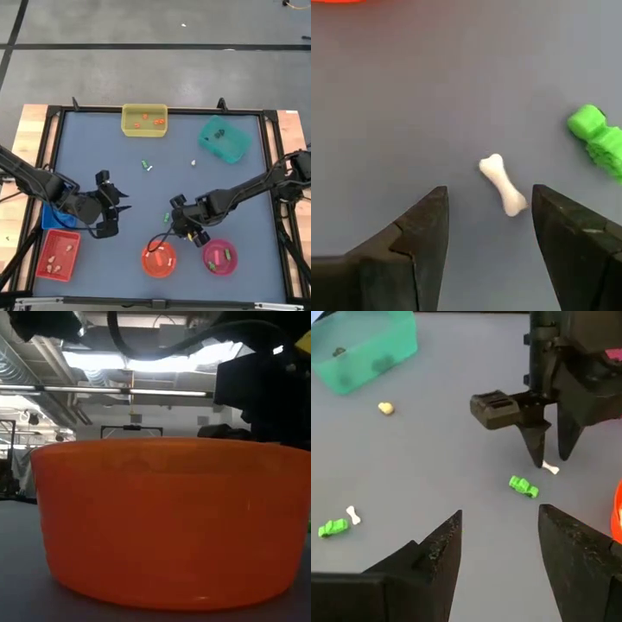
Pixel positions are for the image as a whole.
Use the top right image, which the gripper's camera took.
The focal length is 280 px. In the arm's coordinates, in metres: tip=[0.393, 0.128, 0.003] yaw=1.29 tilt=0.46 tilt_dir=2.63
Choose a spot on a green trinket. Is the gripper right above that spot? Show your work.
Green trinket: at (608, 144)
Spot straight below the gripper: (487, 201)
Error right in the picture: about 0.043 m
Error up in the picture: about 0.022 m
Picture right, in the arm's axes = (cos(yaw), sin(yaw)) = (cos(1.29), sin(1.29)) = (0.277, 0.961)
Picture up, in the arm's axes = (-sin(yaw), cos(yaw)) = (-0.961, 0.277)
Move = error right * picture right + error up * picture up = 0.043 * (0.277, 0.961) + 0.022 * (-0.961, 0.277) = (-0.009, 0.047) m
Target = tip + move = (0.393, 0.128) + (-0.009, 0.047) = (0.384, 0.175) m
Length of the move = sqrt((-0.009)^2 + 0.047^2) = 0.048 m
Lined up (within 0.02 m)? 0.048 >= 0.02, so no
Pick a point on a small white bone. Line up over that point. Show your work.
Small white bone: at (502, 185)
Spot straight below the gripper: (487, 201)
Error right in the picture: about 0.005 m
Error up in the picture: about 0.007 m
Picture right, in the arm's axes = (cos(yaw), sin(yaw)) = (cos(1.29), sin(1.29)) = (0.277, 0.961)
Picture up, in the arm's axes = (-sin(yaw), cos(yaw)) = (-0.961, 0.277)
Move = error right * picture right + error up * picture up = 0.005 * (0.277, 0.961) + 0.007 * (-0.961, 0.277) = (-0.005, 0.007) m
Target = tip + move = (0.393, 0.128) + (-0.005, 0.007) = (0.388, 0.135) m
Length of the move = sqrt((-0.005)^2 + 0.007^2) = 0.009 m
Already lined up (within 0.02 m)? 0.009 < 0.02, so yes
